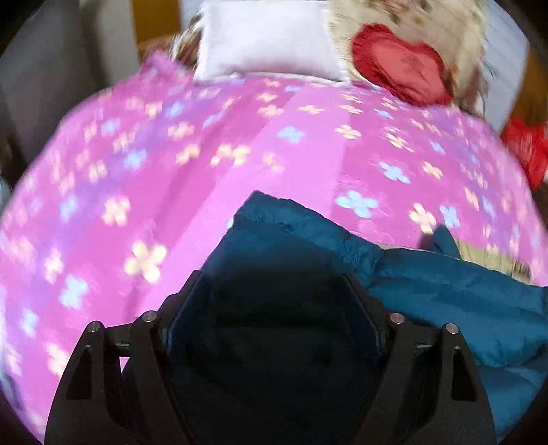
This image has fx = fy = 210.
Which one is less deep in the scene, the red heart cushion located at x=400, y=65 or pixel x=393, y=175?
Pixel x=393, y=175.
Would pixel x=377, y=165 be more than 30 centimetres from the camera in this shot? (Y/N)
N.
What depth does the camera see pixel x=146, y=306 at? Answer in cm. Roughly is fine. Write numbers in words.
Thirteen centimetres.
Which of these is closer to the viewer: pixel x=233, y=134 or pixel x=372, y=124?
Pixel x=233, y=134.
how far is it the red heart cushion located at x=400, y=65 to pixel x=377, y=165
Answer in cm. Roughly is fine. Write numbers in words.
Sixty-three centimetres.
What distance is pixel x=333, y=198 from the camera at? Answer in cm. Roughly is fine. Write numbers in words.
Twenty centimetres.
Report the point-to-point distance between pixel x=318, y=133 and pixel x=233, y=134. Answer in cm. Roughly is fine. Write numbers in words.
Twelve centimetres.
